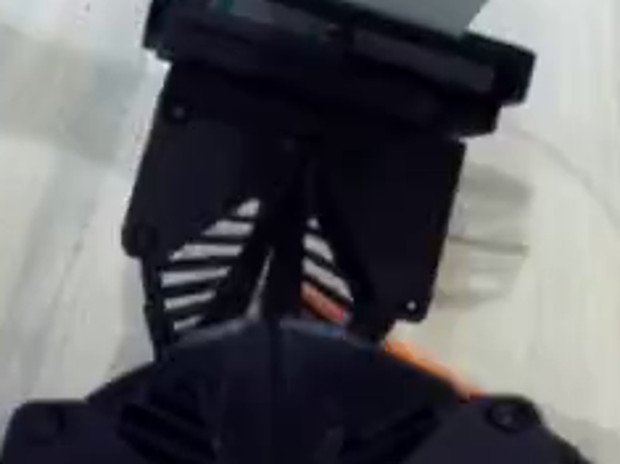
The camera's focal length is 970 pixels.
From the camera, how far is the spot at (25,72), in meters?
0.419 meters.
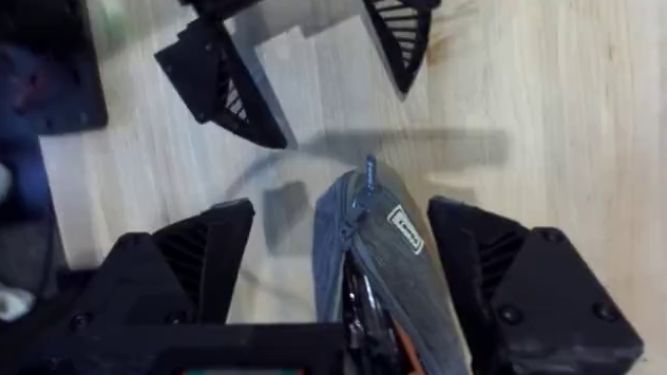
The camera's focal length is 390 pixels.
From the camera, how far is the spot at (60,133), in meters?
0.349 meters.
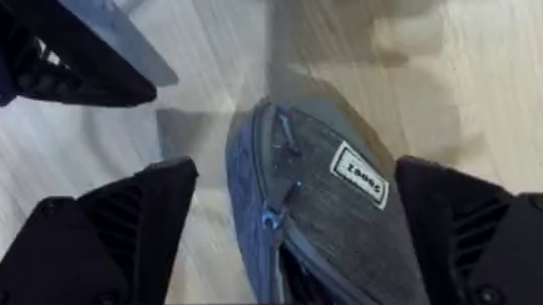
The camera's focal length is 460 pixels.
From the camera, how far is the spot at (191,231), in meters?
0.308 meters.
